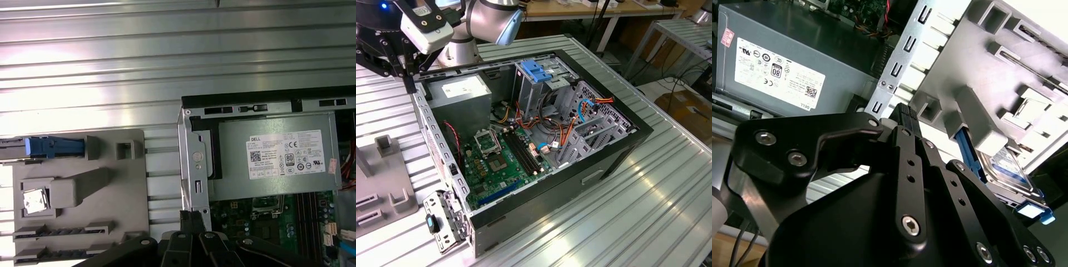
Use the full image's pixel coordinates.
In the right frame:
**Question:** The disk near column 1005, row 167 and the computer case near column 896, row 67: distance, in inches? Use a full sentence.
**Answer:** The 3D distance between the disk near column 1005, row 167 and the computer case near column 896, row 67 comes to 9.1 inches.

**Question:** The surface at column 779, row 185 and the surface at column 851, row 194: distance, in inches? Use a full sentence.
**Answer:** The 3D distance between the surface at column 779, row 185 and the surface at column 851, row 194 comes to 0.9 inches.

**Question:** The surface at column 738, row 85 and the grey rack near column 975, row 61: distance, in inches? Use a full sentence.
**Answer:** The 3D distance between the surface at column 738, row 85 and the grey rack near column 975, row 61 comes to 12.2 inches.

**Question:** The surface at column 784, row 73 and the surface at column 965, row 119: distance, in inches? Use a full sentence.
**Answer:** The 3D distance between the surface at column 784, row 73 and the surface at column 965, row 119 comes to 9.1 inches.

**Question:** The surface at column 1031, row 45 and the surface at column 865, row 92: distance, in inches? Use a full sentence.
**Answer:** The 3D distance between the surface at column 1031, row 45 and the surface at column 865, row 92 comes to 10.5 inches.

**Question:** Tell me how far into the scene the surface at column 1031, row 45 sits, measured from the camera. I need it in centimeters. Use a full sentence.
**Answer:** The depth of the surface at column 1031, row 45 is 31.4 centimeters.

